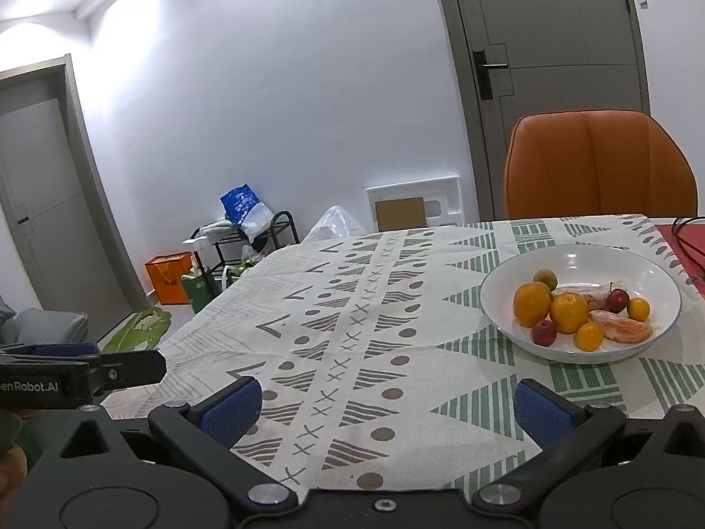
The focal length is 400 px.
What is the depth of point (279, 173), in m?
2.045
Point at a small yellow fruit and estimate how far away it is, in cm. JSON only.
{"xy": [637, 310], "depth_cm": 32.8}
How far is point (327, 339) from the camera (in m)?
0.440
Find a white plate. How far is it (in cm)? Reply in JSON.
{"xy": [578, 264], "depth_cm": 42.3}
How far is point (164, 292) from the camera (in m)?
2.527
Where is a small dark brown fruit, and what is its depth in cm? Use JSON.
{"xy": [543, 333], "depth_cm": 33.9}
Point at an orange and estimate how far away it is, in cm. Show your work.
Position in the image: (531, 302)
Endpoints: (531, 282), (531, 326)
Span in pixels = 326 − 282 = 44 px
Actual span ≈ 4.3 cm
Distance from the camera = focal length × actual span / span in pixels = 400 × 4.3 / 44 = 39.1 cm
